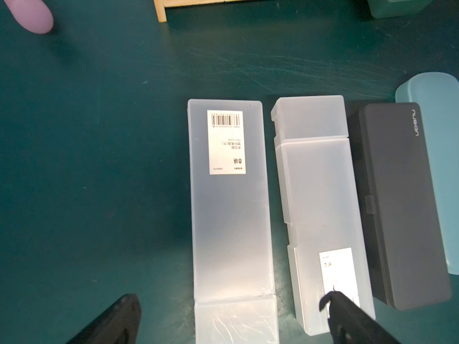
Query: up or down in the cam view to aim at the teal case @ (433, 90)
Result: Up.
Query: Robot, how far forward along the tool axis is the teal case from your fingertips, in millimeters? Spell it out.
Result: One hundred seventy-eight millimetres.
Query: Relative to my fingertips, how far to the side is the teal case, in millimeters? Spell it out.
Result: Right: two hundred twenty-seven millimetres.
